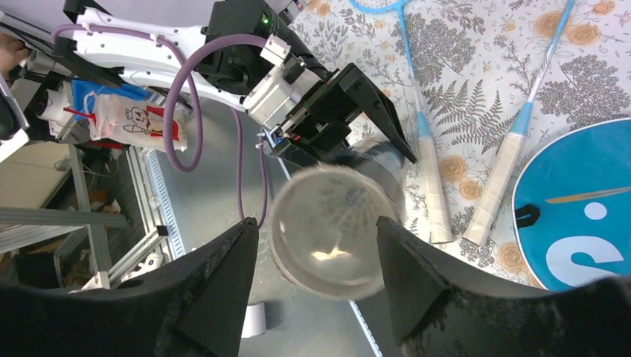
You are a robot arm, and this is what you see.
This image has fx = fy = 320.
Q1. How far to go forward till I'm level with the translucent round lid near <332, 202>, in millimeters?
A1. 7mm.

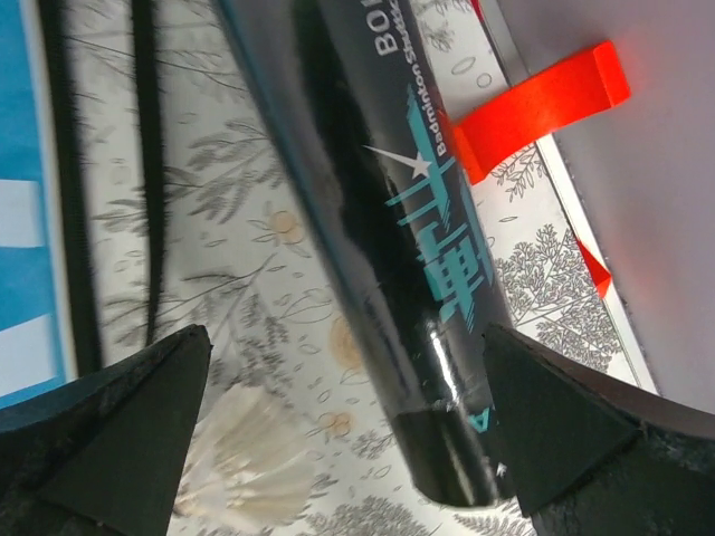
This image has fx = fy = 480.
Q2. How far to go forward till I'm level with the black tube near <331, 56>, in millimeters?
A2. 66mm.

